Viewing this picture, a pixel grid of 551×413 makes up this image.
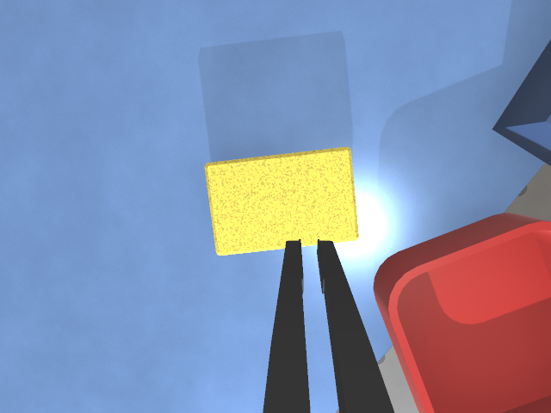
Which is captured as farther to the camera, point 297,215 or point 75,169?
point 75,169

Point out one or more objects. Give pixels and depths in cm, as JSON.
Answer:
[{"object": "sponge", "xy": [282, 200], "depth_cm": 22.8}, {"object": "tray", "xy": [473, 317], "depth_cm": 26.0}]

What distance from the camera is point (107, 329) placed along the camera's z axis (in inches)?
10.48

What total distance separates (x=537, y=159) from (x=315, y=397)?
218 mm

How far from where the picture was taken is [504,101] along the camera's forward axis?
247 mm

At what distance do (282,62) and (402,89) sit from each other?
3.06 inches

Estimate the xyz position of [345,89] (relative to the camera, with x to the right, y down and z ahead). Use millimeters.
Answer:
(45, -75, 246)

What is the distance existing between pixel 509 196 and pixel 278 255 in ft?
0.512

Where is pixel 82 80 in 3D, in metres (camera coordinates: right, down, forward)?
(-0.123, -0.080, 0.247)

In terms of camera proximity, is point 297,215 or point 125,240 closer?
point 297,215

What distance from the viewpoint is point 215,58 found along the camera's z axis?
24.5 centimetres

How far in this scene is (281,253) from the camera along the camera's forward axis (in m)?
0.259

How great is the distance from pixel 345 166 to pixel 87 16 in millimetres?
185

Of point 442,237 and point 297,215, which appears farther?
point 442,237

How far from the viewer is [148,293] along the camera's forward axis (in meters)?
0.263

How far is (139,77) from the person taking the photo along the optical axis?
0.246 meters

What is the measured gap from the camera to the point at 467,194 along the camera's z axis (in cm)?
25.4

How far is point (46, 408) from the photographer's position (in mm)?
273
